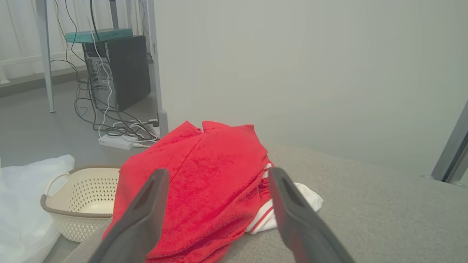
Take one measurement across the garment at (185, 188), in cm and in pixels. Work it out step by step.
Actual size ≈ 15.6 cm
Edges: (142, 153), (241, 235)
Size in the image = √((241 - 142)² + (235 - 153)²) = 129 px
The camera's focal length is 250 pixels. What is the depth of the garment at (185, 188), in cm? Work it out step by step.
Distance = focal length · actual size / size in the image = 250 · 15.6 / 129 = 30.2 cm
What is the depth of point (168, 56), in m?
0.93
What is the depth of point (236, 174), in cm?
31.1
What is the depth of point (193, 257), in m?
0.24
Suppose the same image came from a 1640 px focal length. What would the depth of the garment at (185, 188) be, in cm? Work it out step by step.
Distance = focal length · actual size / size in the image = 1640 · 15.6 / 129 = 198.3 cm
